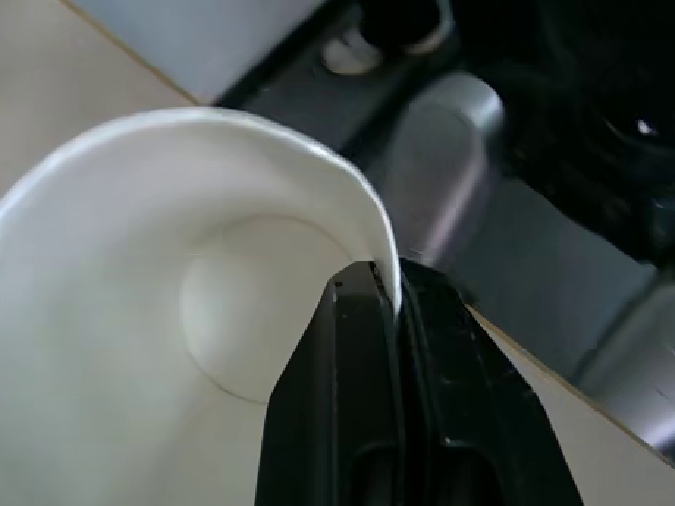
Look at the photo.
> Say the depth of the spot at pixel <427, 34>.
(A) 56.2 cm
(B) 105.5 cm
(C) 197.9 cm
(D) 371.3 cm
B
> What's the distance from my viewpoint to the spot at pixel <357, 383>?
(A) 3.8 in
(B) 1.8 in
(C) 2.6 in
C
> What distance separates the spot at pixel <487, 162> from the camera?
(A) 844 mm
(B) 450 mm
B
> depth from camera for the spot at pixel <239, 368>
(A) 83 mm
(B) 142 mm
B
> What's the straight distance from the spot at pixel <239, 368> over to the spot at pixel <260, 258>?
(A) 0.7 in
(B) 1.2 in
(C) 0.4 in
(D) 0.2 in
B
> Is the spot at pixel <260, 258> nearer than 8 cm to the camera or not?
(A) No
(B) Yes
A
